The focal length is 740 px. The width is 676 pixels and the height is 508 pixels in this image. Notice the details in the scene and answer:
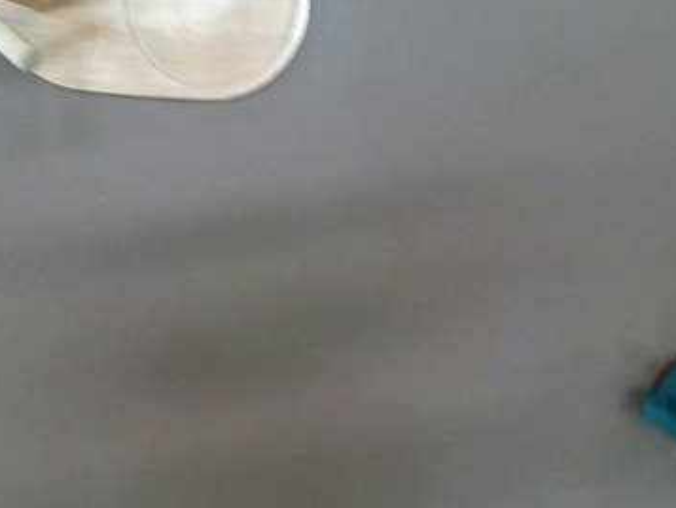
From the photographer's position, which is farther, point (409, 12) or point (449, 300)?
point (449, 300)

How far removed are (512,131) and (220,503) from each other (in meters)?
0.38

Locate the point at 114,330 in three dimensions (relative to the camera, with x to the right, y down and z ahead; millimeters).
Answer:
(-173, 59, 554)

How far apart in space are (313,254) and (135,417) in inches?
7.63

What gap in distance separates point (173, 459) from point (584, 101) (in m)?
0.42

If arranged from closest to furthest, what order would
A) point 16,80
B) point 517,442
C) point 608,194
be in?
point 16,80, point 608,194, point 517,442

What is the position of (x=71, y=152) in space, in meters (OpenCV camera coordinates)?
(-0.194, -0.074, 0.519)

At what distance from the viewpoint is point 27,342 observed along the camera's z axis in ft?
1.79

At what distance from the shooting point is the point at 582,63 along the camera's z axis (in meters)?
0.55

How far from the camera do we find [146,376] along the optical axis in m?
0.56

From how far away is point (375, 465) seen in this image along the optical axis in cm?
60.9

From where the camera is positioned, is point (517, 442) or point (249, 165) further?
point (517, 442)

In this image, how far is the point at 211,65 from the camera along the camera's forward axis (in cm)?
51.7

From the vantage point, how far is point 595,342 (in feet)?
1.99

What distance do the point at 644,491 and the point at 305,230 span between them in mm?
375

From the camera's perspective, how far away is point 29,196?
0.52 m

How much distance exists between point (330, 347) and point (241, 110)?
0.20 m

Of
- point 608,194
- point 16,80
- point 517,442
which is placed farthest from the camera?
point 517,442

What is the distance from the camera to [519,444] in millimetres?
621

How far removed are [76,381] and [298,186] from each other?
23.2cm

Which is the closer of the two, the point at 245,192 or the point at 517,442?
the point at 245,192

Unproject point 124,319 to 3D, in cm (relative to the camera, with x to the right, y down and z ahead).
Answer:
(-16.5, 5.0, 55.2)

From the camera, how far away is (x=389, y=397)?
0.60m
